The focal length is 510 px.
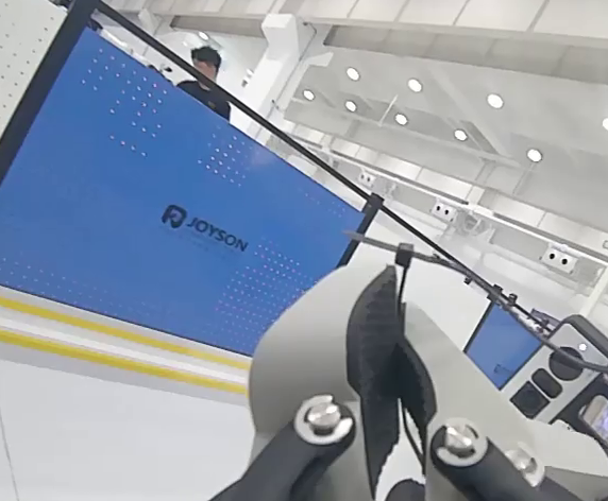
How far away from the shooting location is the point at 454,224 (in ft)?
19.96

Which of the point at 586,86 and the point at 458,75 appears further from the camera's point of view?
the point at 458,75

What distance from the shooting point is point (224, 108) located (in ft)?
7.07

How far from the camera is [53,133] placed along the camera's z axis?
1859 mm

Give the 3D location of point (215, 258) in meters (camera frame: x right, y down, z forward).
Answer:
(-0.379, 0.037, 2.306)

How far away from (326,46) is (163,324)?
5375 millimetres

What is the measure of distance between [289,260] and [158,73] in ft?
3.14

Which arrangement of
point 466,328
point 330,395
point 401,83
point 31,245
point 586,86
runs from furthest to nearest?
1. point 401,83
2. point 586,86
3. point 466,328
4. point 31,245
5. point 330,395

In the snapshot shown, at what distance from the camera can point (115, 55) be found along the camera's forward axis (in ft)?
6.09

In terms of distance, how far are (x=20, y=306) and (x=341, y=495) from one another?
2.27 metres

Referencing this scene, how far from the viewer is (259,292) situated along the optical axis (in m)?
2.48

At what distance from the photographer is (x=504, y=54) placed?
541.2 centimetres

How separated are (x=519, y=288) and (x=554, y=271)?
44.7 cm

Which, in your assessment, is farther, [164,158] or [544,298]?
[544,298]

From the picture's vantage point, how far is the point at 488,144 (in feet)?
20.85

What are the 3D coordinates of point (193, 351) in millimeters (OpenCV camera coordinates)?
(-526, 489, 2518)

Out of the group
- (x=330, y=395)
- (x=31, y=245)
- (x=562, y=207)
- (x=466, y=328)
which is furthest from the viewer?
(x=562, y=207)

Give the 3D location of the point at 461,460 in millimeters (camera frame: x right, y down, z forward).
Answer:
(26, 35, 78)

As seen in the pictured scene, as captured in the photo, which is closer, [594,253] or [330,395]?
[330,395]

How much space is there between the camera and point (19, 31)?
1692 millimetres

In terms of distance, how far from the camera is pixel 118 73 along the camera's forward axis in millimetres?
1879

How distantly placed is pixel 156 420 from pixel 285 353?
6.514 feet

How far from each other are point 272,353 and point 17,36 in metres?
1.91
